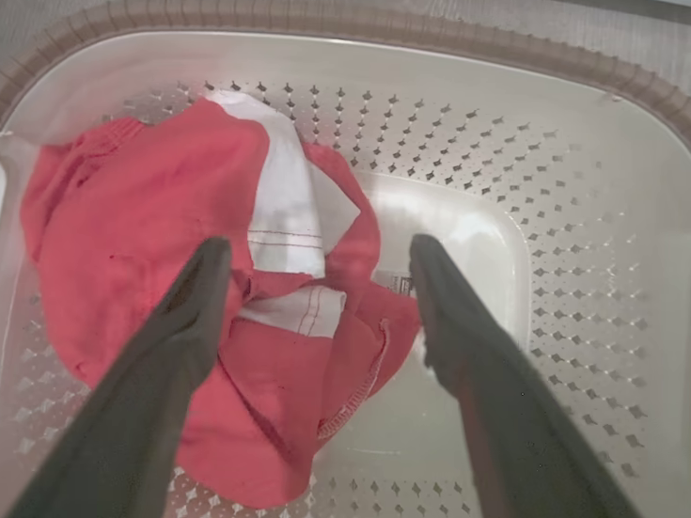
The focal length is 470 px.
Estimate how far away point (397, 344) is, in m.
0.280
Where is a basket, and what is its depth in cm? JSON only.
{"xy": [582, 180], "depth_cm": 21.1}
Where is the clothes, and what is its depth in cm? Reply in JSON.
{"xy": [141, 244], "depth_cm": 19.6}
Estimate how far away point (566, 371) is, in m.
0.234
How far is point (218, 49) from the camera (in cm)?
19.2
